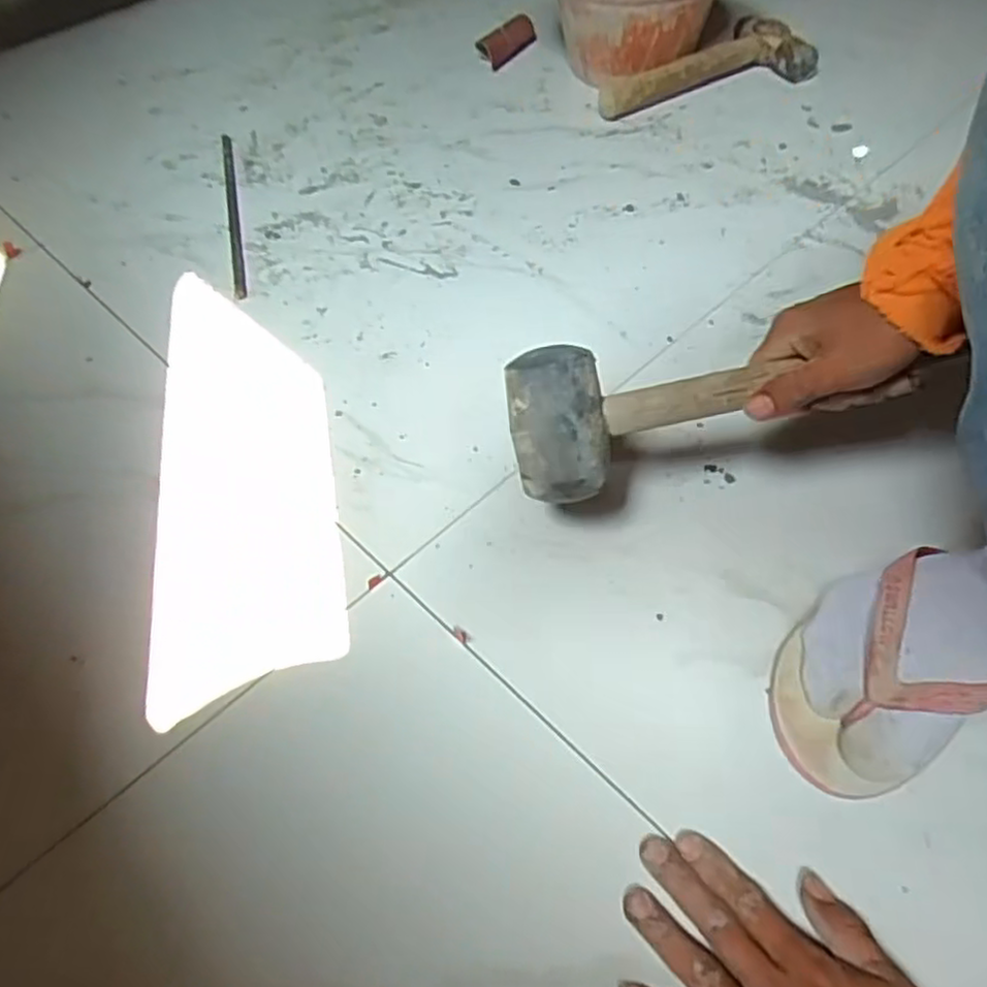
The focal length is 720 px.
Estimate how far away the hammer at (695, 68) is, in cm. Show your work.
Opposite edges: (598, 91), (815, 48)
Real size across the line of sight ≈ 26.9 cm
Size in the image = √((815 - 598)² + (91 - 48)²) = 221 px
Distance = focal length × real size / size in the image = 720 × 26.9 / 221 = 87.6 cm
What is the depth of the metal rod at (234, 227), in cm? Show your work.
Opposite edges: (227, 135), (242, 300)
Real size across the line of sight ≈ 18.4 cm
Size in the image = √((242 - 227)² + (300 - 135)²) = 166 px
Distance = focal length × real size / size in the image = 720 × 18.4 / 166 = 79.8 cm
